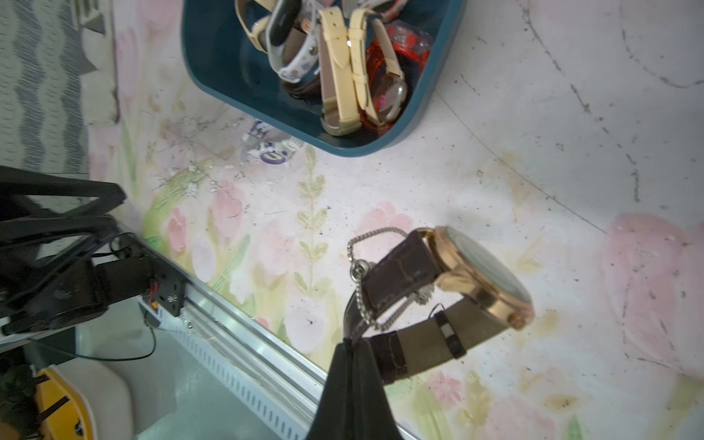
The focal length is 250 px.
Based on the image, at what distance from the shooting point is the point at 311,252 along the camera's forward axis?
278 millimetres

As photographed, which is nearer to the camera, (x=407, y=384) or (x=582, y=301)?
(x=582, y=301)

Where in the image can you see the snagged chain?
(358, 271)

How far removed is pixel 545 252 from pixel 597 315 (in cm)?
5.0

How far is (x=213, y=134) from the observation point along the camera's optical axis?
1.084ft

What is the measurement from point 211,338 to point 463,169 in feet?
1.348

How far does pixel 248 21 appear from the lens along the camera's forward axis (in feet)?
0.882

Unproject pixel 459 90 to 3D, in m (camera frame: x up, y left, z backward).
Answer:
(0.091, -0.087, -0.193)

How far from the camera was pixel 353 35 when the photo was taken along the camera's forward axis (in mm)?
167

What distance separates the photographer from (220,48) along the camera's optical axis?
262 millimetres

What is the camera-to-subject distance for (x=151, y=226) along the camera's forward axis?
1.411ft

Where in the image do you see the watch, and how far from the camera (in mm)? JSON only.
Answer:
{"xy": [456, 274], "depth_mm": 76}

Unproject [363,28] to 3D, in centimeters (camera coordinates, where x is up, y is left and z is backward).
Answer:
(11.5, -1.0, -16.2)

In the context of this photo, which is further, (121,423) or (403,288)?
(121,423)

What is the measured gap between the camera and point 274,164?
0.277 m

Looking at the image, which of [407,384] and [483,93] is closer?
[483,93]

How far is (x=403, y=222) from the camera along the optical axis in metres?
0.226

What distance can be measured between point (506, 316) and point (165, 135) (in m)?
0.469

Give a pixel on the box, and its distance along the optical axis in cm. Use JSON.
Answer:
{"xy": [380, 143], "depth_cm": 15.9}

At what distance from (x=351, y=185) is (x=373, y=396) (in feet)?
0.635
